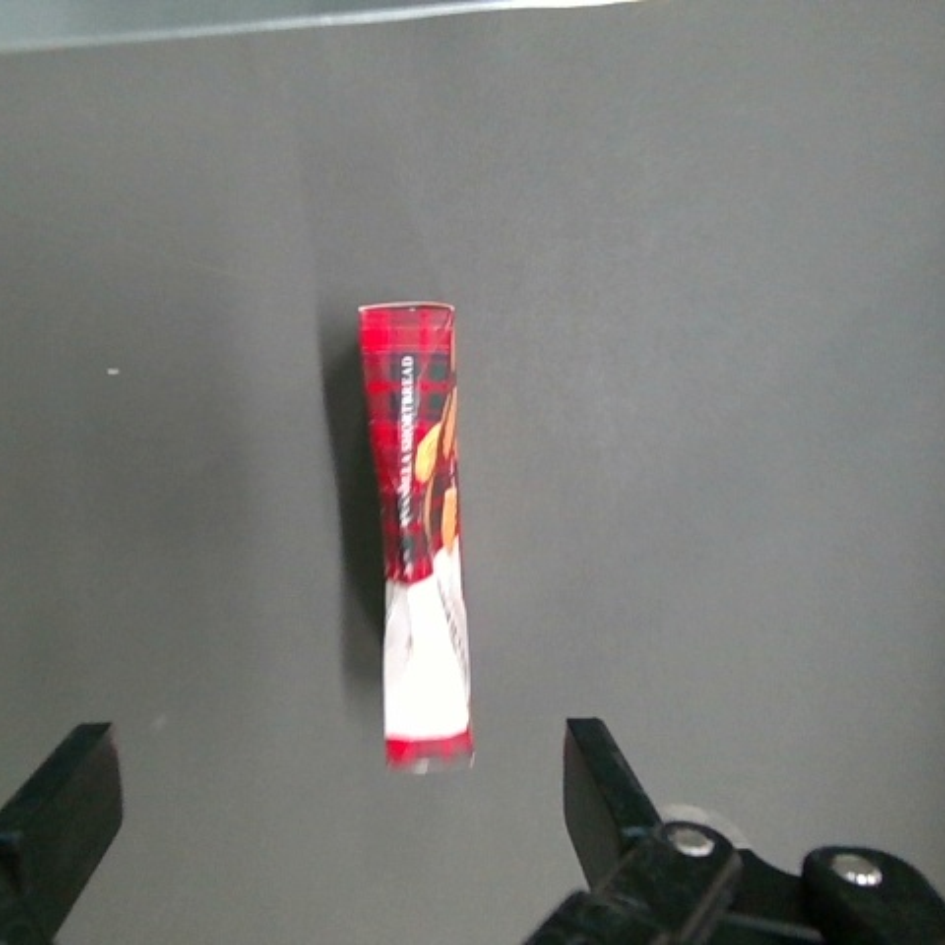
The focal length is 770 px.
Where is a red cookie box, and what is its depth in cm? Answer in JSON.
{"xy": [424, 534], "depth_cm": 34.0}
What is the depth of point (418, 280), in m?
0.427
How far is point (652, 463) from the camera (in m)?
0.437
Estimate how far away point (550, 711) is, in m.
0.457
